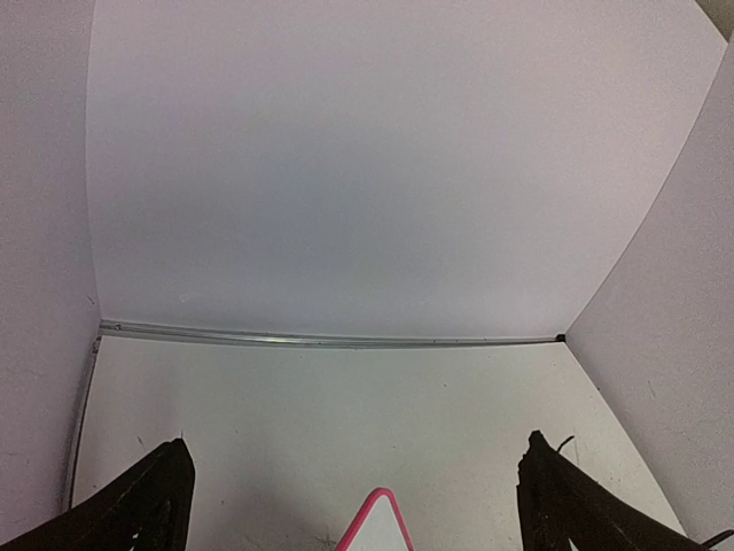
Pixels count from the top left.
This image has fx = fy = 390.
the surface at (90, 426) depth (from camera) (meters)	0.446
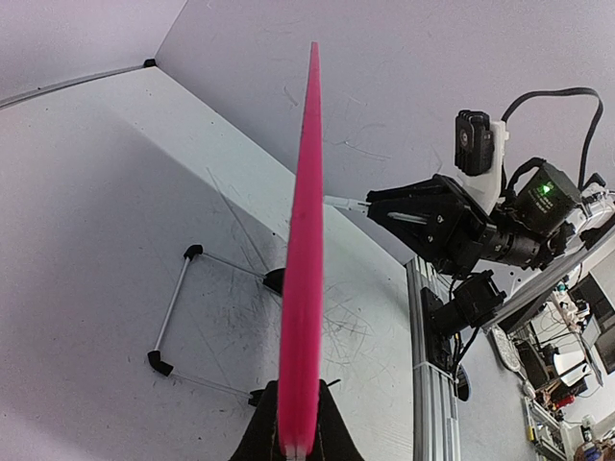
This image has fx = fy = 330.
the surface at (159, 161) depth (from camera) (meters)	0.418
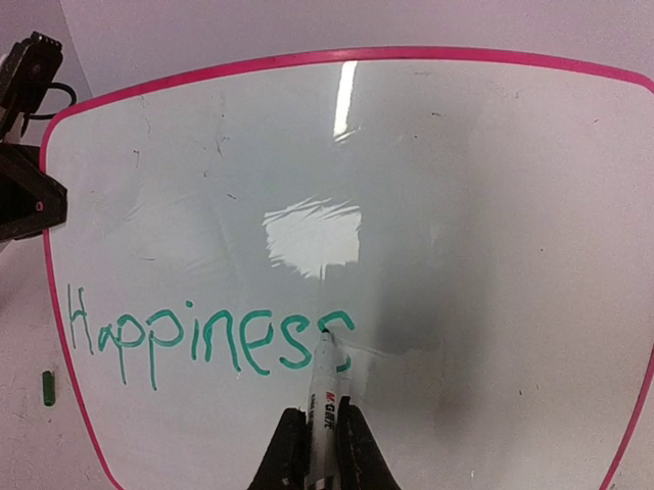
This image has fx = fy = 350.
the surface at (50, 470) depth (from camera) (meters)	0.228
